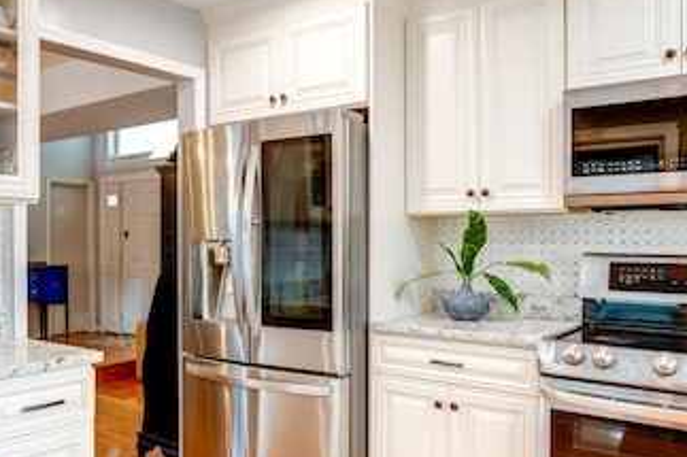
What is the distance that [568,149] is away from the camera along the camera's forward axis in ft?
9.12

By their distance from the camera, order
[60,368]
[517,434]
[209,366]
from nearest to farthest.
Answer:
[60,368]
[517,434]
[209,366]

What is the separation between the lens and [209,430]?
309 centimetres

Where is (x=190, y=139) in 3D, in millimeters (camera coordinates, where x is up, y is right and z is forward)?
(433, -750, 3122)

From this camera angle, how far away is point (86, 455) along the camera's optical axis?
6.72ft

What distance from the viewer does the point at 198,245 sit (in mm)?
3083

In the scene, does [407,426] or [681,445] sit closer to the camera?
[681,445]

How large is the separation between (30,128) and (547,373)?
202 centimetres

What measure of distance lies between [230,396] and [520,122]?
1.76 metres

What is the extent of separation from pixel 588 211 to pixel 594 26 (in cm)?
77

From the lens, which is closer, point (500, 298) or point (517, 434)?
point (517, 434)

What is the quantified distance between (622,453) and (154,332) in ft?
7.86

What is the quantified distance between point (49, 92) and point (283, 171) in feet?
10.3

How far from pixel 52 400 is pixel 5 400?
154 millimetres

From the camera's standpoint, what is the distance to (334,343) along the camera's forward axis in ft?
9.10

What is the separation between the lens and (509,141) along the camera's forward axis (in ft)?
9.69

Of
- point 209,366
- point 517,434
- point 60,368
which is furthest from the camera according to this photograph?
point 209,366

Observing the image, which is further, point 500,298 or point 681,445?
point 500,298

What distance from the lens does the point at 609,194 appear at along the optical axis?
2.69 m

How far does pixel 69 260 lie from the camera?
26.0ft

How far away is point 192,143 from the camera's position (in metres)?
3.12

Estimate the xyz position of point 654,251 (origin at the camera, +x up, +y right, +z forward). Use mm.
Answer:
(-94, 1245, 2913)

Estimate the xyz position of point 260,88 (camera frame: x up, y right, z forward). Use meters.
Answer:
(0.70, -0.42, 3.24)
